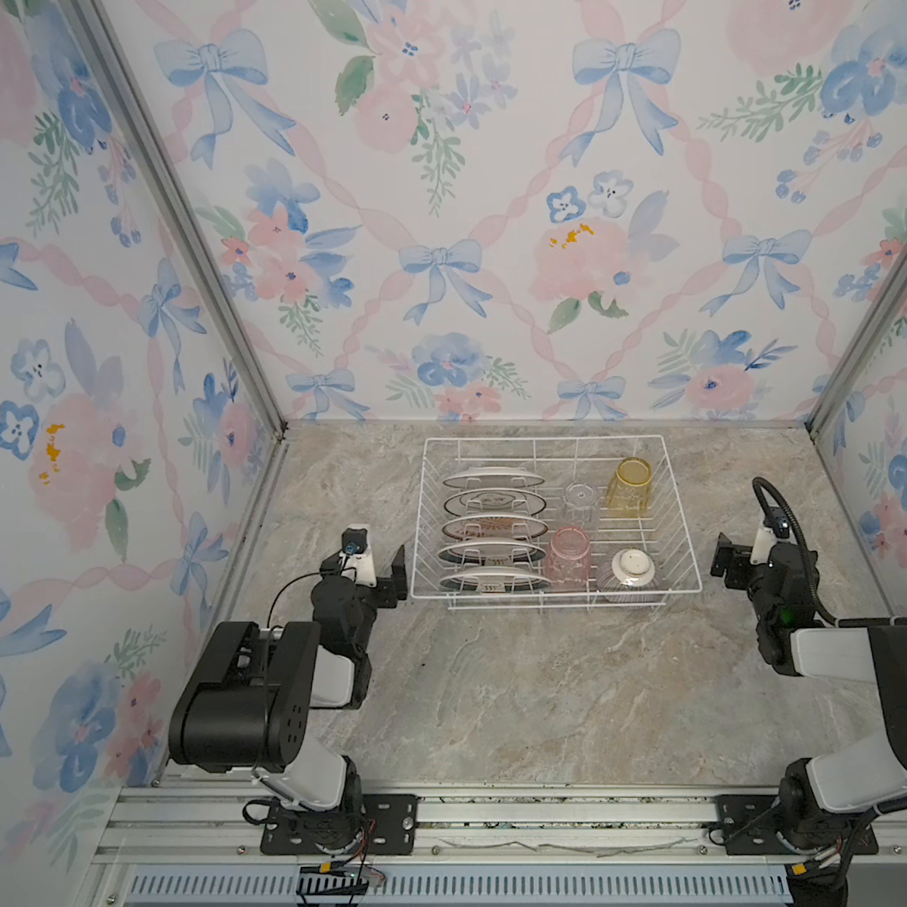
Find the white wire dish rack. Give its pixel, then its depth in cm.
(565, 523), 99.1 cm
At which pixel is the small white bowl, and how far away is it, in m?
(632, 568), 0.922 m
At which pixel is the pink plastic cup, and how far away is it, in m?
(568, 561), 0.900 m
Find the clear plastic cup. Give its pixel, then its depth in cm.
(579, 499), 96.6 cm
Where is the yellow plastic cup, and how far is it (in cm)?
(627, 496), 100.5 cm
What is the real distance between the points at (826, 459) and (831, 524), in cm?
22.5
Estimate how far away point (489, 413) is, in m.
1.25
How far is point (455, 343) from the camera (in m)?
1.11
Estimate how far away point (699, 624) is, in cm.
94.2
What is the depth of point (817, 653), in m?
0.65
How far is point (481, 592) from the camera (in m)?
0.95
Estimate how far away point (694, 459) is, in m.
1.18
